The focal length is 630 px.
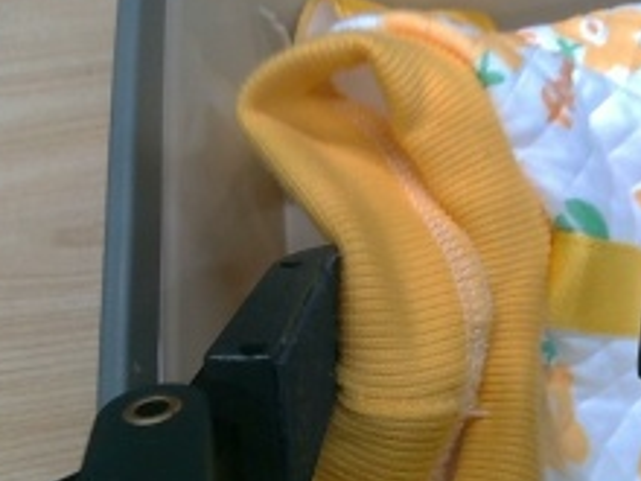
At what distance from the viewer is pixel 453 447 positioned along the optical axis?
0.114 m

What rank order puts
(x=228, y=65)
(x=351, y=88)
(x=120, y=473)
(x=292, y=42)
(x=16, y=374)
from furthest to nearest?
(x=16, y=374)
(x=292, y=42)
(x=228, y=65)
(x=351, y=88)
(x=120, y=473)

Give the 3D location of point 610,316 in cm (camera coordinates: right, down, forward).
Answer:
(6.3, 1.7, 12.9)

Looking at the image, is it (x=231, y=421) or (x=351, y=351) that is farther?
(x=351, y=351)

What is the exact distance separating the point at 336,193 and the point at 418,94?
2.1cm

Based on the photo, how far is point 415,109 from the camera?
0.105 m

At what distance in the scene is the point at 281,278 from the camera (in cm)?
9.1

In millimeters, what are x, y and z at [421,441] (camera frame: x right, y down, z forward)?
(15, 30, 91)

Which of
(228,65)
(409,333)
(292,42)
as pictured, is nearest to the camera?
(409,333)

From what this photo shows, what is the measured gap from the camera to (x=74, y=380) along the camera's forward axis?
0.249 meters

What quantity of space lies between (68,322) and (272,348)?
8.12 inches

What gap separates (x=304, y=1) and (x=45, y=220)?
146 mm

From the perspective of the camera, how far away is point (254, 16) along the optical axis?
7.56 inches

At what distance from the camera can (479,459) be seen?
11.3cm

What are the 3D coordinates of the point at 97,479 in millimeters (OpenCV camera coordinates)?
(-20, 21, 60)

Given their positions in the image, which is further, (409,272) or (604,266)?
(604,266)

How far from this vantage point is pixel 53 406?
0.247m

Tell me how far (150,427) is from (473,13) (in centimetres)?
17.6

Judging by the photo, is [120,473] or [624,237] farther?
[624,237]

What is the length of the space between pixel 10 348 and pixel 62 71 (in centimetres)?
12.3

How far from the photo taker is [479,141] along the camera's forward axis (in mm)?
105

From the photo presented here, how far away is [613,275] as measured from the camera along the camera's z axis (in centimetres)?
13.0
